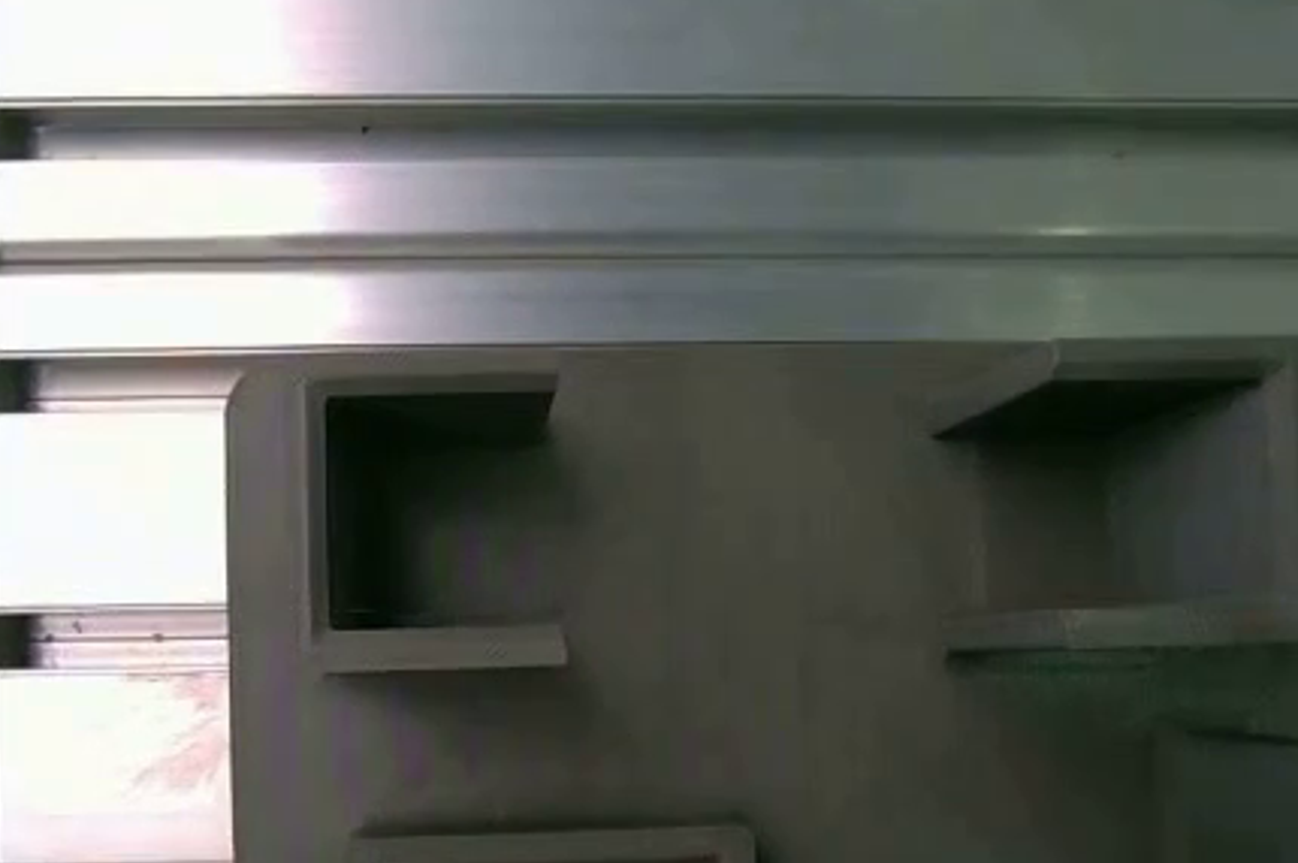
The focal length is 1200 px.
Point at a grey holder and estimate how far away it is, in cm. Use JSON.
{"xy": [1148, 487], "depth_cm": 17.2}
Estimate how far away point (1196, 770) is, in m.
0.176
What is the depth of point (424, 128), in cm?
19.1
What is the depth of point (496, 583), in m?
0.182
